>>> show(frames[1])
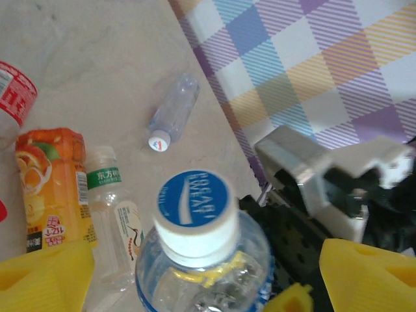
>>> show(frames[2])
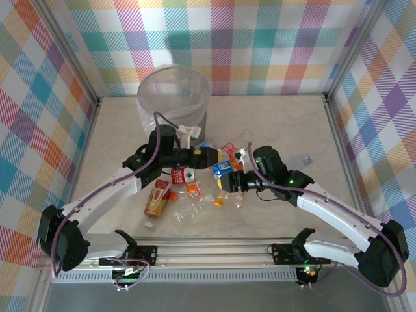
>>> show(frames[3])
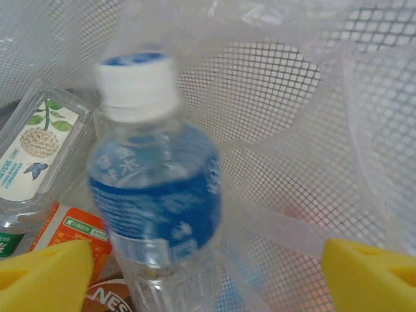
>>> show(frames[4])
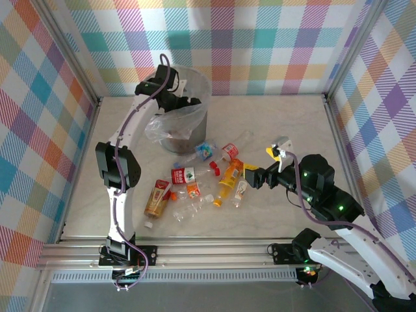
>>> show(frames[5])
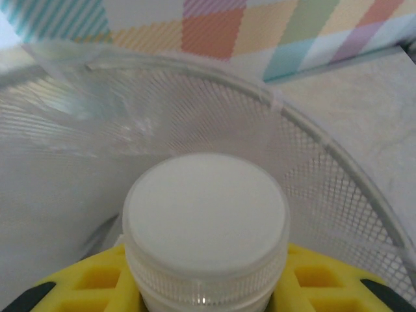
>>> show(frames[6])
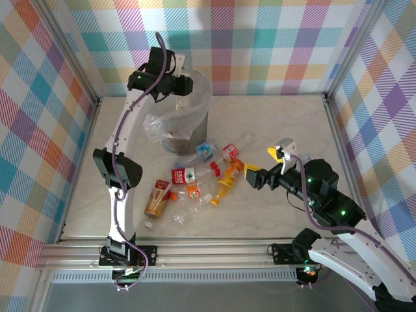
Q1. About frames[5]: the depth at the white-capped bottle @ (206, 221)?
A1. Approx. 56 mm.

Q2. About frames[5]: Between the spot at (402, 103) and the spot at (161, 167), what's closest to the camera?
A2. The spot at (161, 167).

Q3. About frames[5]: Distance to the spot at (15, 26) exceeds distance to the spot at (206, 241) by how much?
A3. Approx. 189 mm.

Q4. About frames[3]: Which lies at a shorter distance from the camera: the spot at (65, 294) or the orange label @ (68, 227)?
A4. The spot at (65, 294).

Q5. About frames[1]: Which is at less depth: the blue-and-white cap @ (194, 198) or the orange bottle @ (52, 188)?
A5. The blue-and-white cap.

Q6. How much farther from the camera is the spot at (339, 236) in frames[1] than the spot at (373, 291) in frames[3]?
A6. 90 mm.

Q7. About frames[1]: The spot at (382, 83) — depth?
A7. Approx. 547 mm.

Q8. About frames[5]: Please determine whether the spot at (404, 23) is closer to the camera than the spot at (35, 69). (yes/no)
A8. No.

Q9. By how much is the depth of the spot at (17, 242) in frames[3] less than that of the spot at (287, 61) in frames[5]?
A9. 283 mm.

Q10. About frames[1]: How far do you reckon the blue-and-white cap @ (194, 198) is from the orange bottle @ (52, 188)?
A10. Approx. 204 mm.

